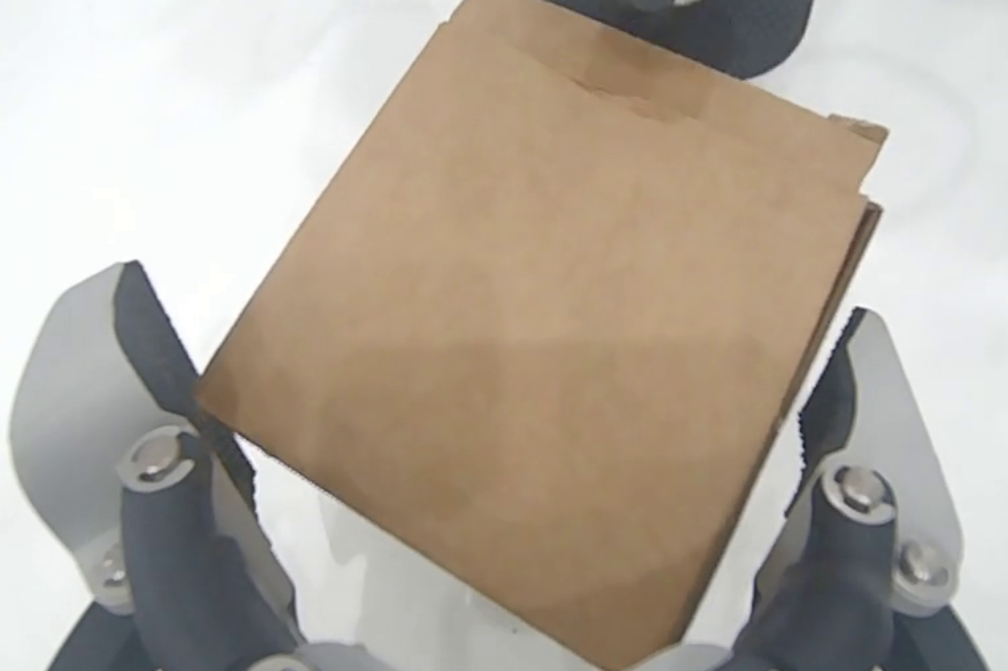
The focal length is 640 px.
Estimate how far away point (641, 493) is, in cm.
8.8
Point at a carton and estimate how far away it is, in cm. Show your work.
Position in the image: (563, 318)
Edges: (349, 154), (781, 424)
Span in pixels = √((781 − 349)² + (424 − 154)²) = 509 px
Physical span ≈ 8.0 cm
Distance from the camera = focal length × physical span ÷ span in pixels = 640 × 8.0 ÷ 509 = 10.1 cm
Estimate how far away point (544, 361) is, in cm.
9.3
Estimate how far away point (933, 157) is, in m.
0.186
